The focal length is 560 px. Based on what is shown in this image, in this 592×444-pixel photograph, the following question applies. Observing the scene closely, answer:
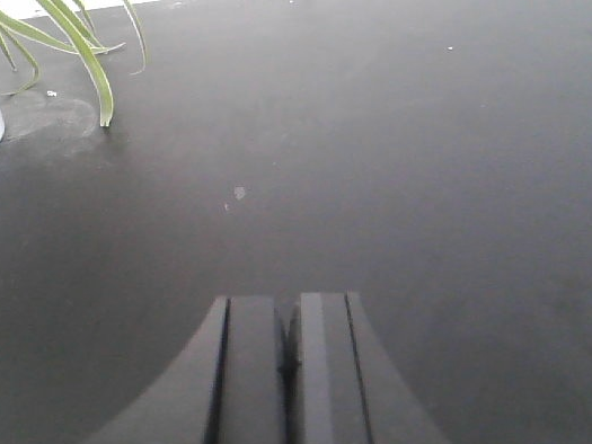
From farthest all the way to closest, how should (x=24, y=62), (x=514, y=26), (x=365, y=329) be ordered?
(x=24, y=62)
(x=514, y=26)
(x=365, y=329)

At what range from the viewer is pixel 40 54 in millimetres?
647

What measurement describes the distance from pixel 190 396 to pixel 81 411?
0.688 ft

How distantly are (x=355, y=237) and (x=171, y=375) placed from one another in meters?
0.250

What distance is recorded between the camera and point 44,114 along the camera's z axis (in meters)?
0.525

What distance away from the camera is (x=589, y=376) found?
24.7cm

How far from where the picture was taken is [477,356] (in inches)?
10.31

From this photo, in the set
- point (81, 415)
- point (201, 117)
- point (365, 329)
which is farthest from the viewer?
point (201, 117)

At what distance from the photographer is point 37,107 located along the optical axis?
53.8 cm

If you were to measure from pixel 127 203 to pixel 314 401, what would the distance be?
0.332 m

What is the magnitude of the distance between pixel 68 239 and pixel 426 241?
232 millimetres

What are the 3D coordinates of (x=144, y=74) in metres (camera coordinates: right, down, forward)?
(-0.156, -0.152, 0.570)

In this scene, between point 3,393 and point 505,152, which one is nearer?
point 3,393

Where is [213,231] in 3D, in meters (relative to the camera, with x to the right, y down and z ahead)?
(-0.052, 0.006, 0.357)

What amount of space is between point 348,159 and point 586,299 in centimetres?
17.9

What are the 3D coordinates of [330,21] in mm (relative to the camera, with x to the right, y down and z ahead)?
(40, -225, 618)

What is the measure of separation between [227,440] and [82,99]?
52.0 centimetres

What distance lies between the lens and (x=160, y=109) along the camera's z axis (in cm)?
50.2

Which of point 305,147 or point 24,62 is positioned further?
point 24,62

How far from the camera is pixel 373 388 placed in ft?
0.292

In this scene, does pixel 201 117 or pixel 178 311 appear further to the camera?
pixel 201 117

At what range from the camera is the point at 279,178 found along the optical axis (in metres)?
0.393

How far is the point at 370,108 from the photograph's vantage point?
0.453 meters
